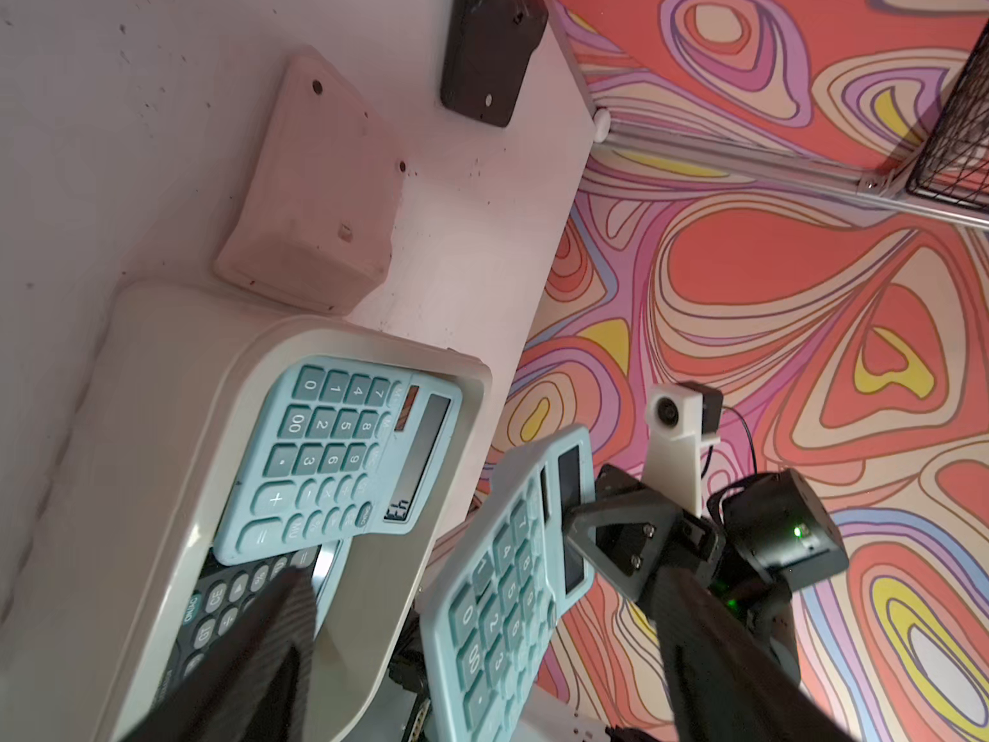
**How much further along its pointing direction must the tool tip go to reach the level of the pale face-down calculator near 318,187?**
23.9 cm

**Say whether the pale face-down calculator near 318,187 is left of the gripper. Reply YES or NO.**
YES

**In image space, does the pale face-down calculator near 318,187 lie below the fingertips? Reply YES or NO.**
NO

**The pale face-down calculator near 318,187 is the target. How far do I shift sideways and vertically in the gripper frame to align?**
12.7 cm to the left and 5.0 cm up

